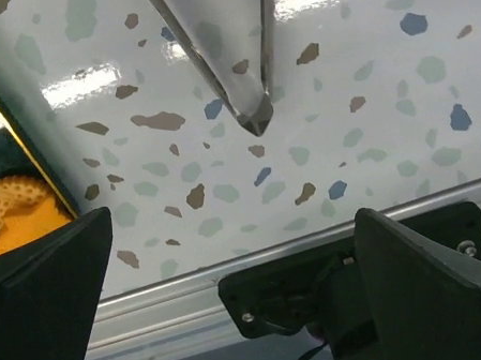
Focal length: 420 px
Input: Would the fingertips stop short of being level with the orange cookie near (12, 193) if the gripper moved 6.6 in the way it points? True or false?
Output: False.
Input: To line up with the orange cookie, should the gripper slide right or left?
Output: Left.
